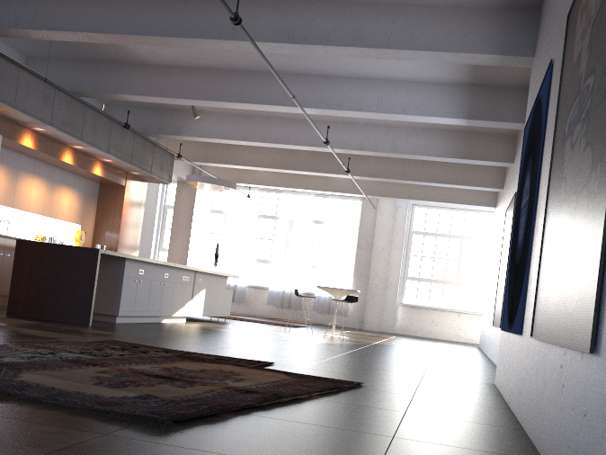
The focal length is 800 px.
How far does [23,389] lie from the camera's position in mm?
3968

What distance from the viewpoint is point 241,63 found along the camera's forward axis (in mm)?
11819

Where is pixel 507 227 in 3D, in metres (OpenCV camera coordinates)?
(3.46, 0.00, 13.61)

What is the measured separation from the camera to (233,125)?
15188mm

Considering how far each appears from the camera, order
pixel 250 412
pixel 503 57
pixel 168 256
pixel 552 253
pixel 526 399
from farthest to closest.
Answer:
pixel 168 256 > pixel 503 57 > pixel 526 399 > pixel 552 253 > pixel 250 412

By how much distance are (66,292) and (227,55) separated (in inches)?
162

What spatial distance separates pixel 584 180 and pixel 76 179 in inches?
493

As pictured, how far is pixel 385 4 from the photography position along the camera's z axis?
889 centimetres

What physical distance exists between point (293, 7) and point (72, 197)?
7318mm

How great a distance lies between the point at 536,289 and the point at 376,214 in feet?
58.8

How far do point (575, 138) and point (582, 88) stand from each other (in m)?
0.25

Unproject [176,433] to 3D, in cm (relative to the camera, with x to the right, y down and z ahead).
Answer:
(-55, 90, 341)

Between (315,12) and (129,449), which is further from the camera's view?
(315,12)

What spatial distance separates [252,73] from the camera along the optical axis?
478 inches

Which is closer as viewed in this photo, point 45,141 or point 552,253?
point 552,253

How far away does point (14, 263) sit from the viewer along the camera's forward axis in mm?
9986

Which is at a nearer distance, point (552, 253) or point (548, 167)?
point (552, 253)

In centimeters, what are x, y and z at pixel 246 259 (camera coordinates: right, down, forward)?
(-167, 95, 2352)

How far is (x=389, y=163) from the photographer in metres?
17.5

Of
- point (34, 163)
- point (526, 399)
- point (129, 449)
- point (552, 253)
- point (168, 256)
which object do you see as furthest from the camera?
point (168, 256)

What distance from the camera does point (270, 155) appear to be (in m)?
18.0

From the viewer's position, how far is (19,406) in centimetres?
358

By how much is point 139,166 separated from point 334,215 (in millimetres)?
9123
